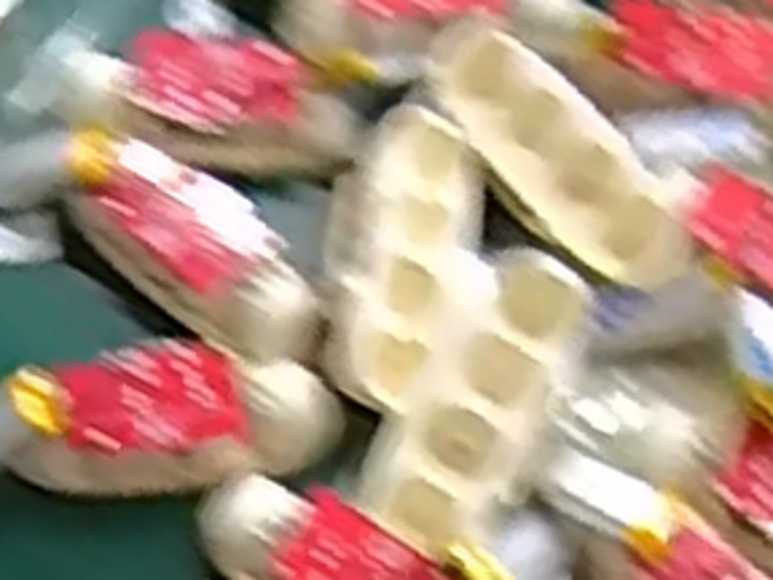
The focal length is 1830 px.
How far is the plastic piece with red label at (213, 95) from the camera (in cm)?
40.5
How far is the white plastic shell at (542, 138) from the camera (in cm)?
38.4
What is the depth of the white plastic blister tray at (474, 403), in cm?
35.9
